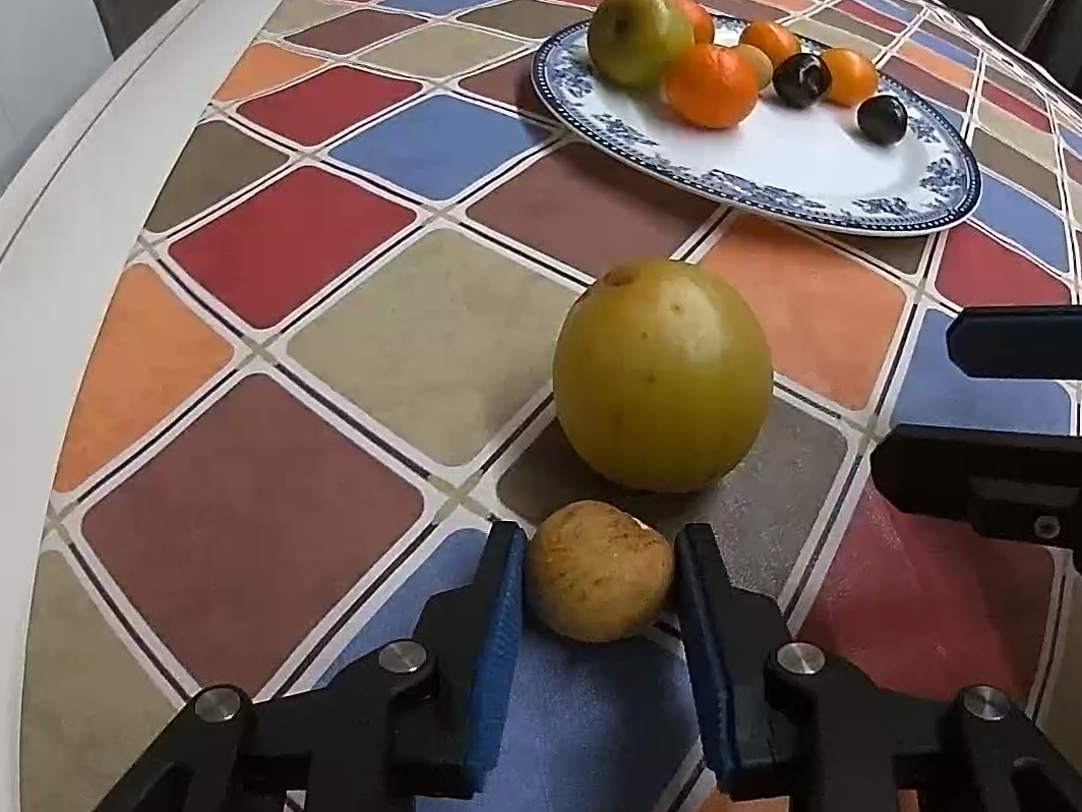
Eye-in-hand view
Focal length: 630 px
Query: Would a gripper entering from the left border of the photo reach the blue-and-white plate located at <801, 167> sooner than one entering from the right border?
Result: No.
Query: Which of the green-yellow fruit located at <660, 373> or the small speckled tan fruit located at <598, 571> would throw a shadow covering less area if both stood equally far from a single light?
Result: The small speckled tan fruit.
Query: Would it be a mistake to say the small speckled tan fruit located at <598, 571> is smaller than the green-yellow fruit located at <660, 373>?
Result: No.
